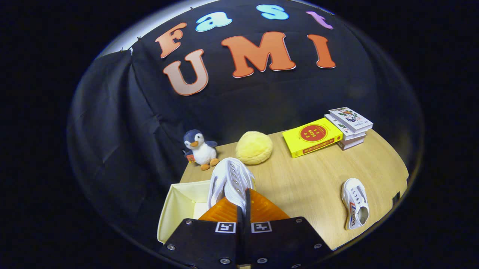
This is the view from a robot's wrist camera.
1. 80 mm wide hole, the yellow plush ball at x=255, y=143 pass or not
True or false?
False
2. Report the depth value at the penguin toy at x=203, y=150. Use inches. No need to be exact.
22 in
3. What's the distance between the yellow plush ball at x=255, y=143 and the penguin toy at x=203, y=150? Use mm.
253 mm
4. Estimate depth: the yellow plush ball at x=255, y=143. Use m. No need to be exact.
0.48 m
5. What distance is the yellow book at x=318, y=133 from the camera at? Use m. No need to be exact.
0.47 m
